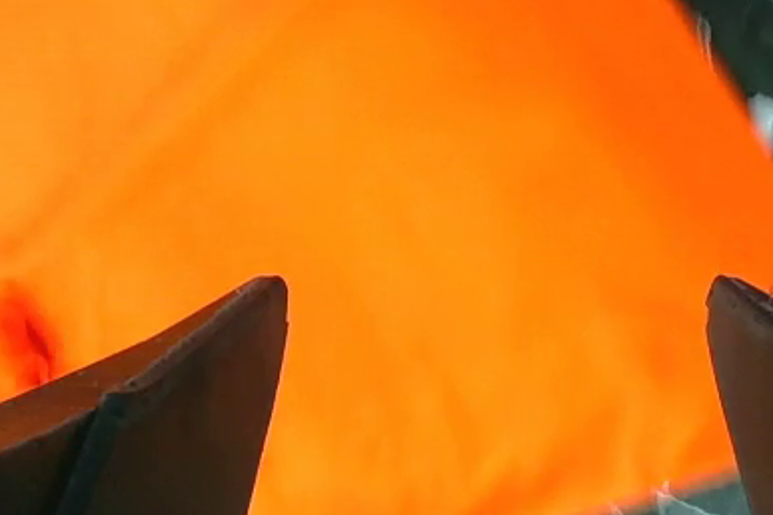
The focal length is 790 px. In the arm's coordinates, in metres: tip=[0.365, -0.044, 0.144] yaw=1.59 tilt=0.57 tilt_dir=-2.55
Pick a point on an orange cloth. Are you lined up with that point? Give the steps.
Orange cloth: pixel (320, 20)
Where the gripper would land: (627, 105)
Gap right in the image ≈ -0.115 m
Gap up in the image ≈ 0.023 m
Image right, in the arm's axes = (cos(yaw), sin(yaw)) = (cos(1.59), sin(1.59)) = (-0.019, 1.000)
Image up, in the arm's axes = (-sin(yaw), cos(yaw)) = (-1.000, -0.019)
Move = gap right * image right + gap up * image up = -0.115 * (-0.019, 1.000) + 0.023 * (-1.000, -0.019) = (-0.021, -0.115) m
New position = tip + move = (0.365, -0.044) + (-0.021, -0.115) = (0.344, -0.159) m
Length of the move = sqrt((-0.021)^2 + (-0.115)^2) = 0.117 m
Lined up (within 0.02 m)? 0.117 >= 0.02, so no
